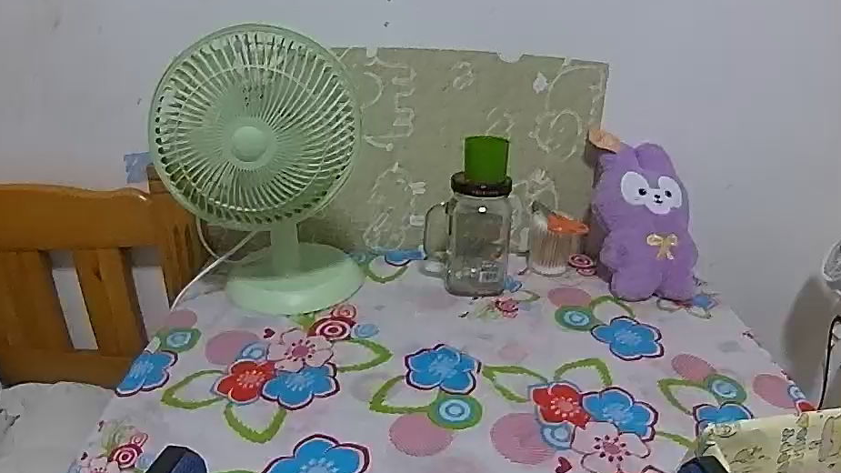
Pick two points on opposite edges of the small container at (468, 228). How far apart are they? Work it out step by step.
Physical size ≈ 19.0 cm
Edge pixels: (463, 294), (473, 136)
Size in the image = √((473 − 463)² + (294 − 136)²) = 158 px
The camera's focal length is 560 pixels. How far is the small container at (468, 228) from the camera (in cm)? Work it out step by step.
Distance from the camera = focal length × physical size / size in the image = 560 × 19.0 / 158 = 67.3 cm
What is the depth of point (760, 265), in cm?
85.1
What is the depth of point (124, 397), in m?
0.474
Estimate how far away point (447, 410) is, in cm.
49.0
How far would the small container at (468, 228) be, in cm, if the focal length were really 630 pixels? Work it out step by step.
Distance from the camera = focal length × physical size / size in the image = 630 × 19.0 / 158 = 75.8 cm
